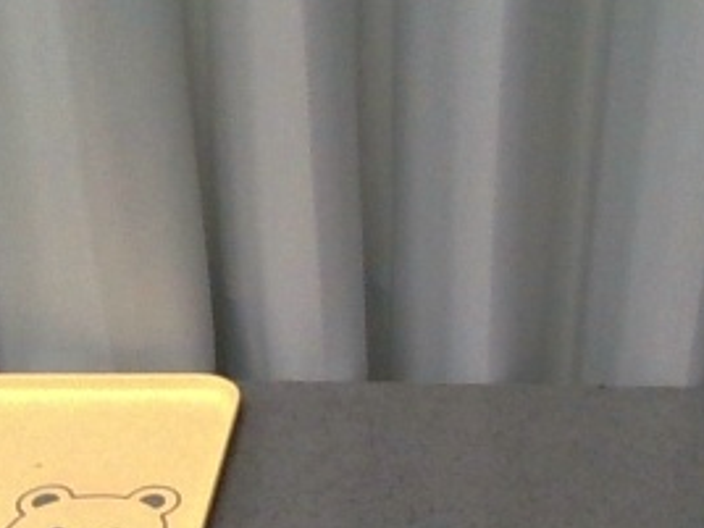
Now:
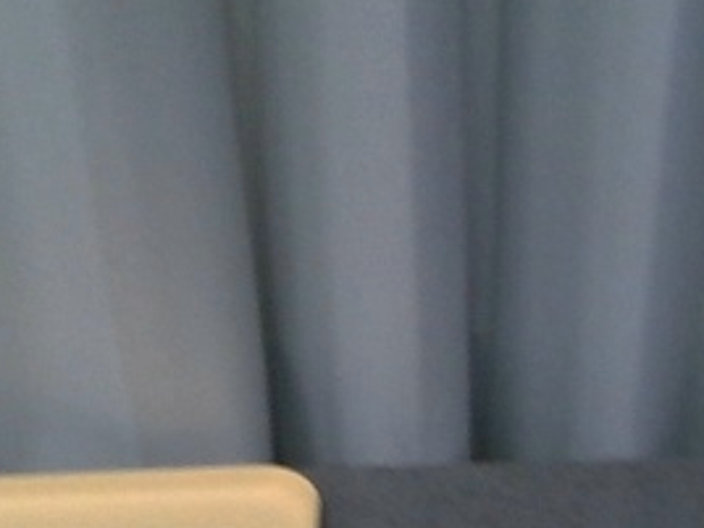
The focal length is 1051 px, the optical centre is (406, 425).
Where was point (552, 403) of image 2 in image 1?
[430, 339]
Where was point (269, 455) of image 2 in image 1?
[210, 369]
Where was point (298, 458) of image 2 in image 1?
[236, 373]
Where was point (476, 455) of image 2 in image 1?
[371, 377]
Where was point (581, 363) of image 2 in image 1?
[449, 308]
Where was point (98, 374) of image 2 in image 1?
[82, 299]
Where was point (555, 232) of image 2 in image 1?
[428, 206]
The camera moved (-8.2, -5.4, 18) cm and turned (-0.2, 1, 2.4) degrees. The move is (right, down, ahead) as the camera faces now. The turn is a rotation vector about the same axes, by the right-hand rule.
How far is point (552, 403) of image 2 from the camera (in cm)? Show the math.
In image 1: (430, 339)
Lens distortion: small
Corrected for the turn = (430, 339) rotated by (0.2, -1, -2.4) degrees = (408, 335)
Disparity in x = 408 - 552 = -144 px
Pixels from centre = 408 - 406 = 2 px
Depth = (focal length × move right - pixels from centre × move ahead) / disparity = (1051 × (-8.2) - 2 × 18) / (-144) = (-8618.2 - 36) / (-144) = -8654.2 / (-144) = 60.1 cm
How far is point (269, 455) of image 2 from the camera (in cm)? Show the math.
In image 1: (210, 369)
Lens distortion: small
Corrected for the turn = (210, 369) rotated by (0.2, -1, -2.4) degrees = (189, 374)
Disparity in y = 374 - 455 = -81 px
Pixels from centre = 374 - 425 = -51 px
Depth = (focal length × move down - pixels from centre × move ahead) / disparity = (1051 × (-5.4) - (-51) × 18) / (-81) = (-5675.4 - (-918)) / (-81) = -4757.4 / (-81) = 58.7 cm
